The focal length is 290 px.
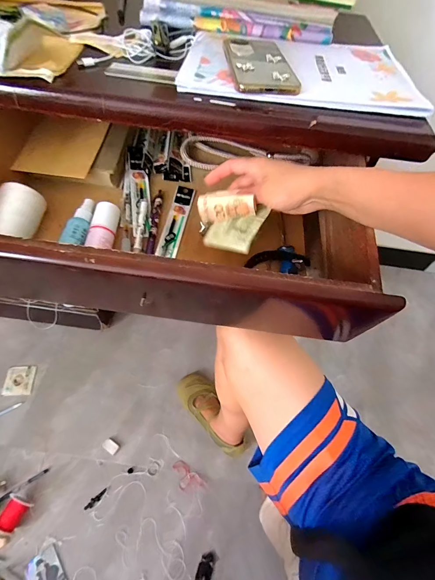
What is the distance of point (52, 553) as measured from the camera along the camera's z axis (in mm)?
615

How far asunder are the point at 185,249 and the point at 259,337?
176 mm

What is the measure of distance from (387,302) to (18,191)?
465mm

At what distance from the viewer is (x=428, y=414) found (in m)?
0.839

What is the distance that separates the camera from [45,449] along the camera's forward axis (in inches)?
28.35

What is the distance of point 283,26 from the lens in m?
0.441

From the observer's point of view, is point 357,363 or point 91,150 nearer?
point 91,150

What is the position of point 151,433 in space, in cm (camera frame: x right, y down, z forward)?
(-17.4, 37.6, 75.4)

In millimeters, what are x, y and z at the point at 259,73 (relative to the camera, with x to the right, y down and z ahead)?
(50, -258, 343)

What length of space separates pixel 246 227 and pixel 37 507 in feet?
2.579

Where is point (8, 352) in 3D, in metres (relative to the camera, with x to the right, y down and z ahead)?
(-0.612, 0.183, 0.843)

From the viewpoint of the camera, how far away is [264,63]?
36.3 cm

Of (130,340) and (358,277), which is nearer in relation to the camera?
(358,277)

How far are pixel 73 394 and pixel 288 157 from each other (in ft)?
2.615

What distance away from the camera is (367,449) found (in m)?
0.425

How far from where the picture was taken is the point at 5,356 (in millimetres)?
838

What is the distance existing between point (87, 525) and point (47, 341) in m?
0.481

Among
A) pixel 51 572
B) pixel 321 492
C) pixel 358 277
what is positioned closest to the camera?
pixel 358 277

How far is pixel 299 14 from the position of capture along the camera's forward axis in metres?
0.446

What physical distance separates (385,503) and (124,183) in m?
0.570

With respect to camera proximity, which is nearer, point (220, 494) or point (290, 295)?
point (290, 295)

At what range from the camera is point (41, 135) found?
45.5 cm

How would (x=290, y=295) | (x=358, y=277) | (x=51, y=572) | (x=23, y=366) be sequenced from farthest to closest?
(x=23, y=366), (x=51, y=572), (x=358, y=277), (x=290, y=295)
